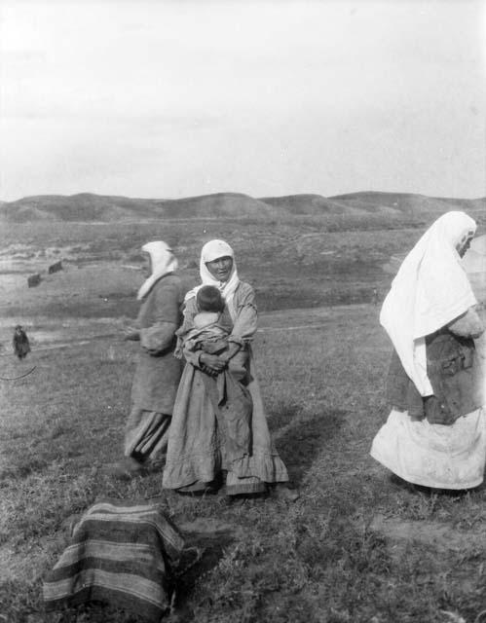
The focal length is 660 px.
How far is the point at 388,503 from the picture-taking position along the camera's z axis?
14.9 feet

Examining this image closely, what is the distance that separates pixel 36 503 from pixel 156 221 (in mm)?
47132

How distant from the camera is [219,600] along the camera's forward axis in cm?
335

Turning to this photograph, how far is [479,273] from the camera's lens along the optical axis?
2156cm

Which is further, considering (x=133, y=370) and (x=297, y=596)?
(x=133, y=370)

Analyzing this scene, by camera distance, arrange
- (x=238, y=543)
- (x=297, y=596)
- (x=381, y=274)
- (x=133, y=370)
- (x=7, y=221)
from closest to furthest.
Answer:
(x=297, y=596)
(x=238, y=543)
(x=133, y=370)
(x=381, y=274)
(x=7, y=221)

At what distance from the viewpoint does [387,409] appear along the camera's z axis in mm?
7117

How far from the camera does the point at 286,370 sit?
391 inches

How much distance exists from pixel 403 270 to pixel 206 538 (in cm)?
220

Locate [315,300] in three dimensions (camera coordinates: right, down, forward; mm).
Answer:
(2429, -377, 22094)

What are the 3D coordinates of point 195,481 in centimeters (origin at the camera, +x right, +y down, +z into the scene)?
(-34, 122, 471)

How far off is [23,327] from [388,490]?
1540 cm

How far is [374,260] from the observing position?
100 ft

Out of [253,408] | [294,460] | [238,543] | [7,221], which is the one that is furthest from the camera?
[7,221]

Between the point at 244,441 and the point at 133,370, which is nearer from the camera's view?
the point at 244,441

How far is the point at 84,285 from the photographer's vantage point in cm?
2495

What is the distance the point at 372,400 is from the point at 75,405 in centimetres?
376

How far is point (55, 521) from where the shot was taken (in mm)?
4551

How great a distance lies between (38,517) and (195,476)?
1.12 metres

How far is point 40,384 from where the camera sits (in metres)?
10.5

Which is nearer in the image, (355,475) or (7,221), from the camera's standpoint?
(355,475)

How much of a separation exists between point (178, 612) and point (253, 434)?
1612mm

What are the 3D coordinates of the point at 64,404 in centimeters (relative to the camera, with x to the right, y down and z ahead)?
(-234, 122, 860)
